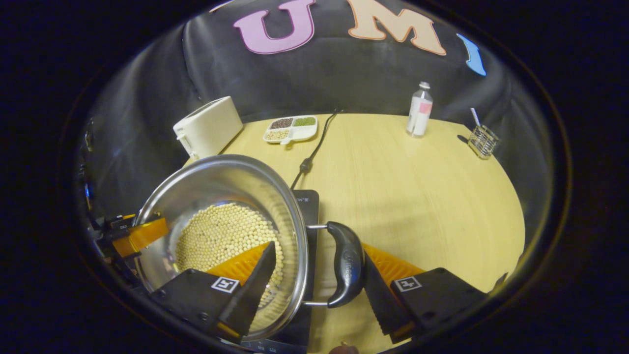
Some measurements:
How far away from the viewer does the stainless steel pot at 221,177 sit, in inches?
7.5 in
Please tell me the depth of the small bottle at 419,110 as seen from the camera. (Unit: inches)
12.4 in
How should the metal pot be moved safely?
Grip it firmly by its black handle and keep it level so the contents don't spill.
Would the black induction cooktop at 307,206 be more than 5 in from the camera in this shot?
Yes
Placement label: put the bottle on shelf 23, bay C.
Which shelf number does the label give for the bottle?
The label says the bottle goes on shelf 23.
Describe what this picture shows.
A gripper reaches around the black handle of a metal pot holding small pale round pieces, on a light wooden table with a white appliance, a divided dish, a bottle and a small wire holder.
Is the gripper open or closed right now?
Open, around the handle
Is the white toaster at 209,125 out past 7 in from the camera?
Yes
